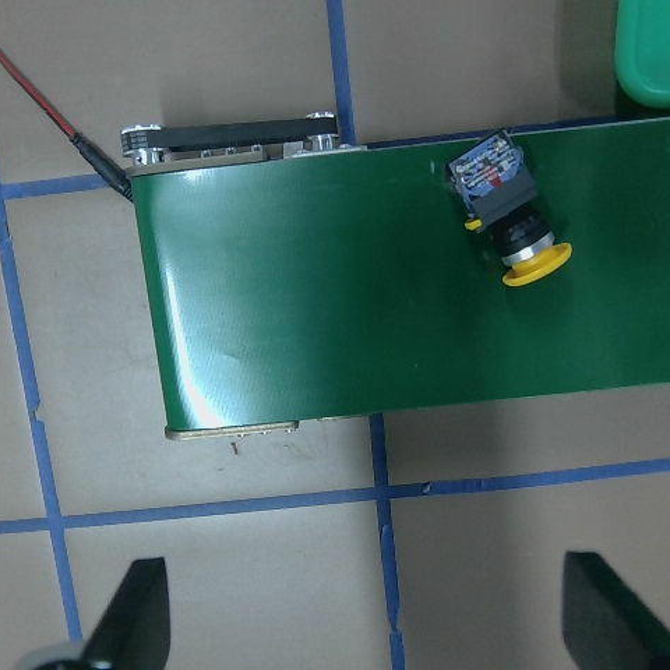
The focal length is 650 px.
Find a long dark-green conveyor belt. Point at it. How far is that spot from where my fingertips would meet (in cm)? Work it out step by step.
Where the fingertips would meet: at (359, 569), depth ≈ 16.0 cm
Long dark-green conveyor belt: at (323, 285), depth ≈ 36.8 cm
Forward = object depth - fingertip depth = 36.8 - 16.0 = 20.8 cm
Right of the fingertips ≈ -0.5 cm
Down from the fingertips ≈ -8.7 cm
Distance = sqrt(forward^2 + right^2 + down^2) = sqrt(20.8^2 + (-0.5)^2 + (-8.7)^2) = 22.6 cm
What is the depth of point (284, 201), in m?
0.36
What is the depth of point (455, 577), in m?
0.48
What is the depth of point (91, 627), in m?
0.49
